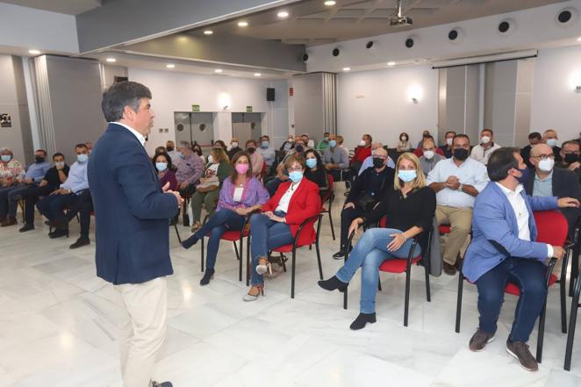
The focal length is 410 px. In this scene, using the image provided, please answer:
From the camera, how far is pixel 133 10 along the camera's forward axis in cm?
658

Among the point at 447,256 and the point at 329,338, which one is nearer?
the point at 329,338

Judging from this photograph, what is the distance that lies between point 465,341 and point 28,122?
362 inches

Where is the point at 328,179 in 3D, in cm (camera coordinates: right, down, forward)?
(54, -20, 588)

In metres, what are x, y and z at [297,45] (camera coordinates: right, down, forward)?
(0.18, -4.09, 11.43)

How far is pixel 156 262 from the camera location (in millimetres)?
1982

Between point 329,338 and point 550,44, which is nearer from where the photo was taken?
point 329,338

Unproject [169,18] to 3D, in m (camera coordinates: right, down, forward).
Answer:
(-1.75, -2.53, 6.01)

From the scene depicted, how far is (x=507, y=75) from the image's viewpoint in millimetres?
9547

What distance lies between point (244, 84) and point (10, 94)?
6.67 meters

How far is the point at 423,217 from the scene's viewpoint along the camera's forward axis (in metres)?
3.31

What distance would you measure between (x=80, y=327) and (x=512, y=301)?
11.8ft

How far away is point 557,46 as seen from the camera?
901cm

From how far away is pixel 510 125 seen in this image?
968cm

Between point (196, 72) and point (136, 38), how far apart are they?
5111 mm

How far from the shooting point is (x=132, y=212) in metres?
1.87

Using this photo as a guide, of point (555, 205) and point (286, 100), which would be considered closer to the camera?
point (555, 205)

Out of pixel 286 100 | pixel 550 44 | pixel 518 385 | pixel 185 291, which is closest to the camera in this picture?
pixel 518 385

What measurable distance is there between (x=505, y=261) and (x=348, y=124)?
33.4ft

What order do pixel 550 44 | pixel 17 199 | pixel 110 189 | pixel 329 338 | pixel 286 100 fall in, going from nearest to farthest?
pixel 110 189, pixel 329 338, pixel 17 199, pixel 550 44, pixel 286 100

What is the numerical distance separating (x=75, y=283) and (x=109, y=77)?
697 cm

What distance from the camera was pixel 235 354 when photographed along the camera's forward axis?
113 inches

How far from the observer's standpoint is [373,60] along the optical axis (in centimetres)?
1061
